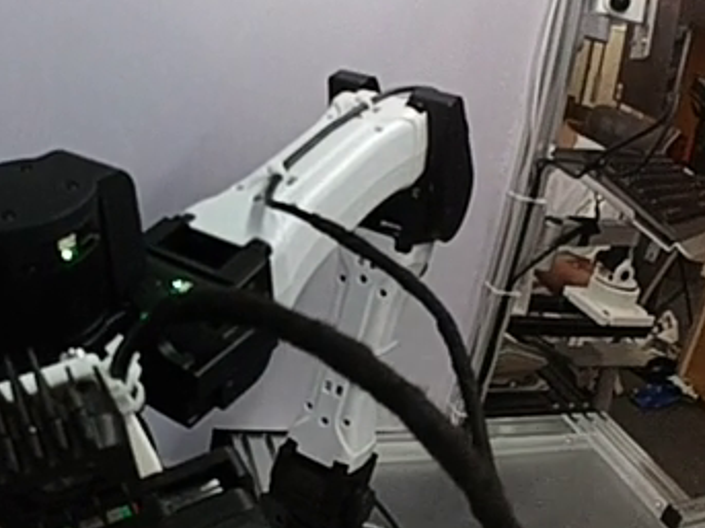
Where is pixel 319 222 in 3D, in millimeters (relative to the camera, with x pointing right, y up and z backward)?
(-17, 21, -361)

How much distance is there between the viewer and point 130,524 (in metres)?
0.173

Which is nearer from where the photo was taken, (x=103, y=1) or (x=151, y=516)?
(x=151, y=516)

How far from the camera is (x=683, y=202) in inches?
30.56

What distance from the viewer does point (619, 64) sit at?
0.809m

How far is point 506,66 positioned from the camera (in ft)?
2.366

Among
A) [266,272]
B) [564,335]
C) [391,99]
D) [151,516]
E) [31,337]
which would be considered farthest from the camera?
[564,335]

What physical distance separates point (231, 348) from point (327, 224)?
0.110m

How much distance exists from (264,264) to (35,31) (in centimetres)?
42.0

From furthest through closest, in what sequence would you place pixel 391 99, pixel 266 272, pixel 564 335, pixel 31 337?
pixel 564 335, pixel 391 99, pixel 266 272, pixel 31 337

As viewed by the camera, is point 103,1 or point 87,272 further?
point 103,1

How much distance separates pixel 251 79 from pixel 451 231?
10.76 inches

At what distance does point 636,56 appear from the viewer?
2.390ft

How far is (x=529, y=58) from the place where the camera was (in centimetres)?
72.6

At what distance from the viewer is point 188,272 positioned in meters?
0.303

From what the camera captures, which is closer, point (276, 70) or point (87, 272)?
point (87, 272)

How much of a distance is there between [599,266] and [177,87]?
1028mm

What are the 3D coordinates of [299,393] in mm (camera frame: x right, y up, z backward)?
(-63, -156, -821)

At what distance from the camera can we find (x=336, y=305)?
51.9 cm

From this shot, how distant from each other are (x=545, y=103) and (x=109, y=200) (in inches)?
23.89

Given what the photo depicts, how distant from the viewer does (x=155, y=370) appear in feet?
0.880

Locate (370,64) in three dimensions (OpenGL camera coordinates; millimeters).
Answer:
(21, 200, -677)

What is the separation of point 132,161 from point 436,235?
32.2 centimetres
